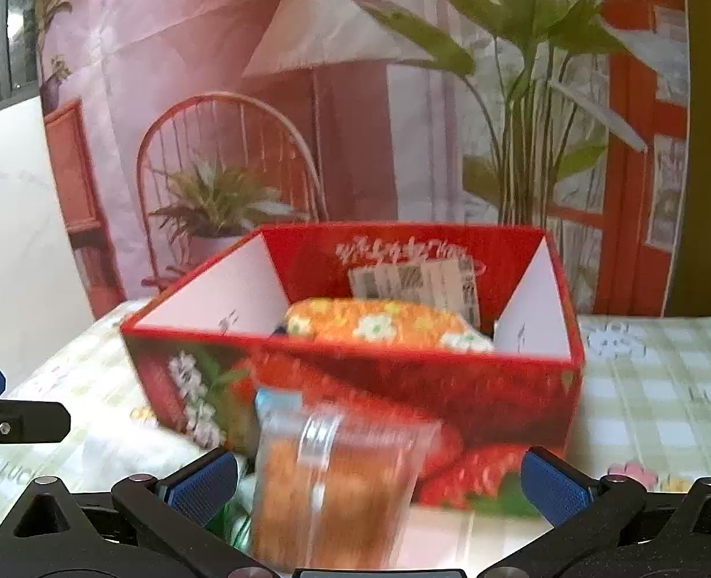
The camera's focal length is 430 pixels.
How far does the spot at 539,181 lie from the point of view of this shot? Report lengths in centimetres. Number only. 51.6
What's the depth of the spot at 183,369 in this frame? Report lengths in centimetres. Number only. 28.3
Would the spot at 310,65 be more than 43 centimeters from the camera in this shot? Reply YES or NO. YES
